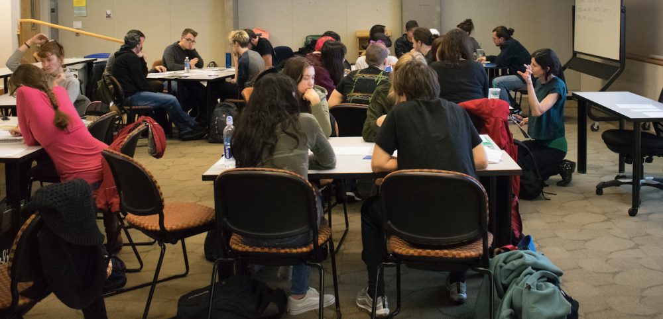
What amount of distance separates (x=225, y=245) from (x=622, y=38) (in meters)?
6.25

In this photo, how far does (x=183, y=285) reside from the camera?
3740 mm

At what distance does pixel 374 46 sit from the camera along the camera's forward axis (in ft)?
17.7

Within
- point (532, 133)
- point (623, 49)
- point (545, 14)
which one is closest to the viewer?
point (532, 133)

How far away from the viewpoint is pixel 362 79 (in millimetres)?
5238

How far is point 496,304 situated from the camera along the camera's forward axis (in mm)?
2980

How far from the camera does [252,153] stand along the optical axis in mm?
3062

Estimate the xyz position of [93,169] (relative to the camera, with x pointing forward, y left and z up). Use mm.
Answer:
(4070, 1362, -55)

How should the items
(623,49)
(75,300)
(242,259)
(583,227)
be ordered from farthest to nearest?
(623,49)
(583,227)
(242,259)
(75,300)

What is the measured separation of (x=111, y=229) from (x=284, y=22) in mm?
8644

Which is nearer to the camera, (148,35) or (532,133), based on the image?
(532,133)

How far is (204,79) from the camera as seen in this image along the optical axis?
8.15 m

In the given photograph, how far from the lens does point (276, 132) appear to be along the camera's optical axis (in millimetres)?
3092

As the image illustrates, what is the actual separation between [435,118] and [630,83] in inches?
259

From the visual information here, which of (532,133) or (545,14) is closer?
(532,133)

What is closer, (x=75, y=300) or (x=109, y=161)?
(x=75, y=300)

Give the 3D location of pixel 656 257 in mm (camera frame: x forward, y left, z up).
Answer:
(4012, -1837, -552)

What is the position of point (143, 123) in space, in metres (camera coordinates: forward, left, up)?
(3.94, 1.04, 0.20)

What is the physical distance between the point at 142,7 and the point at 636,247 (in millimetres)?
10171

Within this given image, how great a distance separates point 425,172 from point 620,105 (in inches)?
126

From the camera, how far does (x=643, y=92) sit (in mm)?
8273

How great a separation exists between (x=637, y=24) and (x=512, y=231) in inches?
232

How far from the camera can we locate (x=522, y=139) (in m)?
7.70
